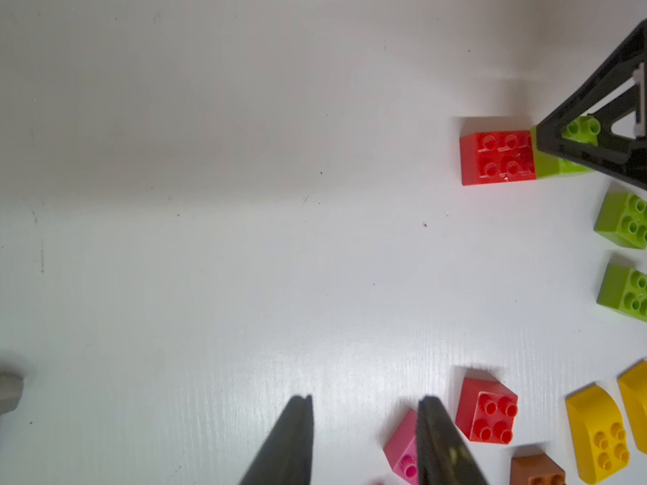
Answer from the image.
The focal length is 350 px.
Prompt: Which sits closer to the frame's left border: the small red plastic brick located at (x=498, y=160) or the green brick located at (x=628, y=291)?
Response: The small red plastic brick.

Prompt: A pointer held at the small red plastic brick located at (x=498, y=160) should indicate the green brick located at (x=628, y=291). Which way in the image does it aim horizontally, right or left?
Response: Right.

